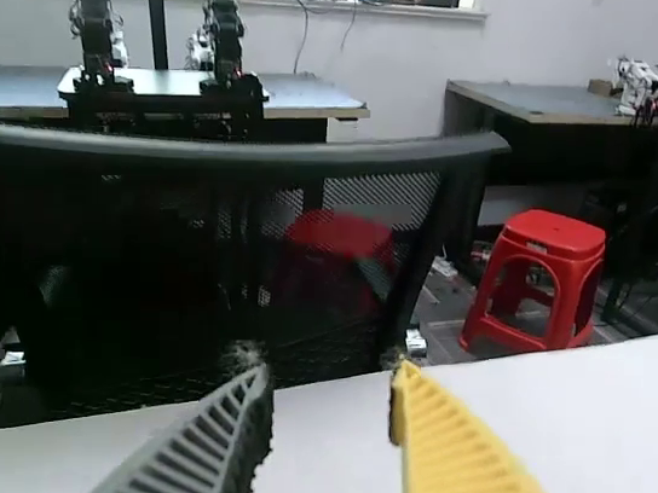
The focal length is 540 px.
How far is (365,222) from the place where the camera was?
55.8cm

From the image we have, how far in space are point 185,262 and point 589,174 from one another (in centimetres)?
253.6

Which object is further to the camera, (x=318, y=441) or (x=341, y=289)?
(x=341, y=289)

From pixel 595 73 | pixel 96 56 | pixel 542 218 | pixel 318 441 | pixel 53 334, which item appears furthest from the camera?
pixel 595 73

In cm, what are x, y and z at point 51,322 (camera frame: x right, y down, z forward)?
(-30.2, 8.2, 58.6)

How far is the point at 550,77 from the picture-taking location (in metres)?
2.595

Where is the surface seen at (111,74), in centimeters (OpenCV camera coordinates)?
(-43.9, -34.8, 111.0)

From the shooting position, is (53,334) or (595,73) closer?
(53,334)

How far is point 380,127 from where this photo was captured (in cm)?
250.5

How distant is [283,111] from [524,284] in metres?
1.041

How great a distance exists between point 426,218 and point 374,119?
1.969 metres

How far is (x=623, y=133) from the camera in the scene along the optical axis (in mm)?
2518

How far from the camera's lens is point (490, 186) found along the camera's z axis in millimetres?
2584

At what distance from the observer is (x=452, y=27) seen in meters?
2.384

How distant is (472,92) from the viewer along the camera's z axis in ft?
7.664

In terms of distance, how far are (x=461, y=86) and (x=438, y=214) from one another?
200.1 centimetres

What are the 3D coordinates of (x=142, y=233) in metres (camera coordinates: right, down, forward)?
(-0.175, -0.012, 0.509)

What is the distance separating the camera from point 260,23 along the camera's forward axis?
2.193 metres

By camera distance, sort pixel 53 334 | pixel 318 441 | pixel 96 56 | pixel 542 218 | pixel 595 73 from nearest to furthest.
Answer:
pixel 318 441 → pixel 53 334 → pixel 96 56 → pixel 542 218 → pixel 595 73

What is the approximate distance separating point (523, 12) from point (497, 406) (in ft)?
7.802

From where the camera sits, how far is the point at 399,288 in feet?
2.209

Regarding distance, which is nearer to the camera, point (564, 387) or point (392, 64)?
point (564, 387)

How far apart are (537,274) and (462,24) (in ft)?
3.824
